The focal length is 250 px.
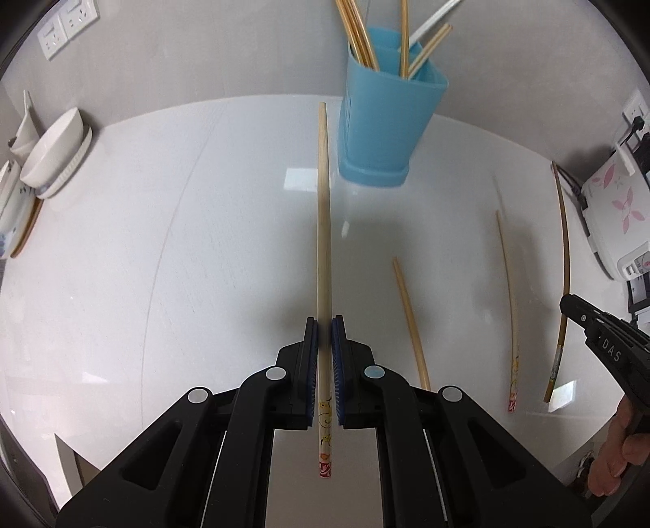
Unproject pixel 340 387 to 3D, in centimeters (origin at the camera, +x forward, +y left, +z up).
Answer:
(7.0, -0.6, -3.7)

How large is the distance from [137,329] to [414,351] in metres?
0.28

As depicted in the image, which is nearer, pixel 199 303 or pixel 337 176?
pixel 199 303

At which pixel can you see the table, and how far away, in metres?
(163, 244), 0.231 metres

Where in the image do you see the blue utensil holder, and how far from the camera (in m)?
(386, 122), 0.175 m

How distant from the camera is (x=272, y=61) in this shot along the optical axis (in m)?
0.24

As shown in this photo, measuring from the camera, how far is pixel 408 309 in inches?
8.72

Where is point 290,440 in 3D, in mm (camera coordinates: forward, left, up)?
(176, 28, -149)

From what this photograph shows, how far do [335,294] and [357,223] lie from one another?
0.253 ft

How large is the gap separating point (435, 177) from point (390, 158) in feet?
0.33

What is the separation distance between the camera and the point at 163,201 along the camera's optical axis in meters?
0.25

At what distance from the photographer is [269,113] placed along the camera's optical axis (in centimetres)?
30.5

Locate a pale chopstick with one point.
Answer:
(323,203)

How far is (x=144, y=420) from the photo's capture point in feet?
0.55

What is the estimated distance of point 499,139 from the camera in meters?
0.32

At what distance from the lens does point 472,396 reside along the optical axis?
7.61 inches

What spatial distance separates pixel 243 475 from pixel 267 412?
0.074ft

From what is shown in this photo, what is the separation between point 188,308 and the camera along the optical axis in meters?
0.21

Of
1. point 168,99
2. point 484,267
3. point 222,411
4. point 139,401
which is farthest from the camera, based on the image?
point 168,99
